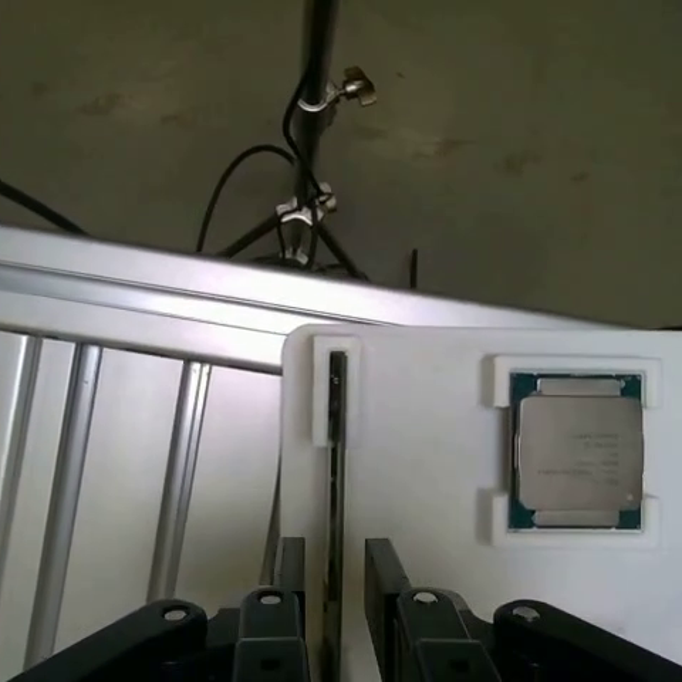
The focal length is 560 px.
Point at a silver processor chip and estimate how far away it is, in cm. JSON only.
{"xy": [578, 444], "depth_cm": 18.4}
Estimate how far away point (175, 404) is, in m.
0.202
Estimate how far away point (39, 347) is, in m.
0.201
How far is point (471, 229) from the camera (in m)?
1.079
